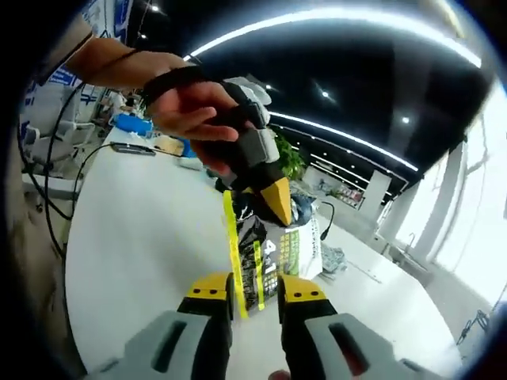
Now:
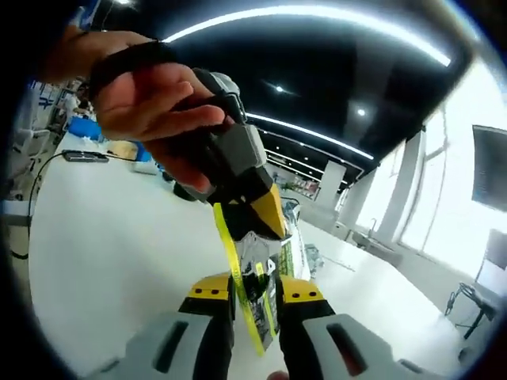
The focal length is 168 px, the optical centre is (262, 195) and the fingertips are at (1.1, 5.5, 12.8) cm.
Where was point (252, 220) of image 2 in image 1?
[261, 206]
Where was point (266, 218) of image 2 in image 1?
[272, 205]
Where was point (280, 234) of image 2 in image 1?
[284, 222]
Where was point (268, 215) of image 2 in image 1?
[274, 203]
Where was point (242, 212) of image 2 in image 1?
[254, 198]
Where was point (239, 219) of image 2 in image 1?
[250, 205]
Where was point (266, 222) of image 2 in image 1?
[272, 209]
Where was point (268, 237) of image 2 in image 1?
[274, 223]
